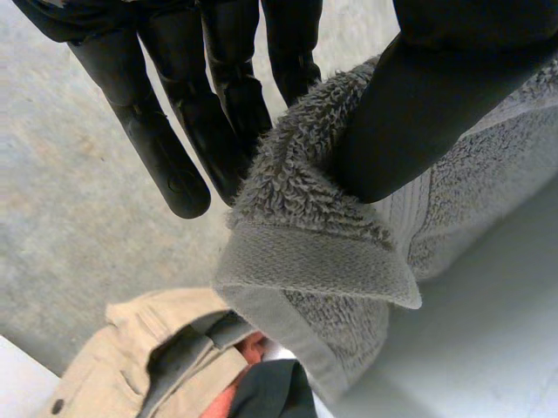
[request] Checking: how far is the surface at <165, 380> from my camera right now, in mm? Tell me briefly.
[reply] The surface at <165, 380> is at a depth of 353 millimeters.
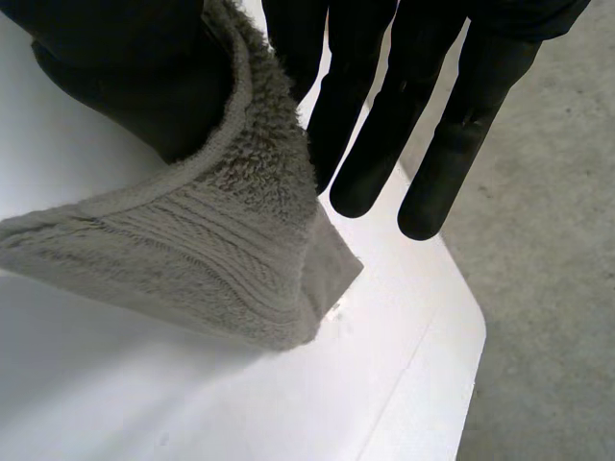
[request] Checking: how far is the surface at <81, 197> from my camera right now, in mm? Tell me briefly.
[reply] The surface at <81, 197> is at a depth of 254 millimeters.
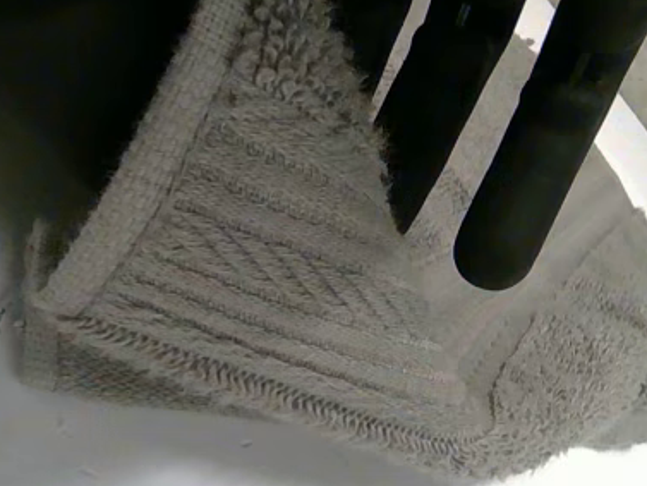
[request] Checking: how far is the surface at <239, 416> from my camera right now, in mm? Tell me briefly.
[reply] The surface at <239, 416> is at a depth of 139 millimeters.
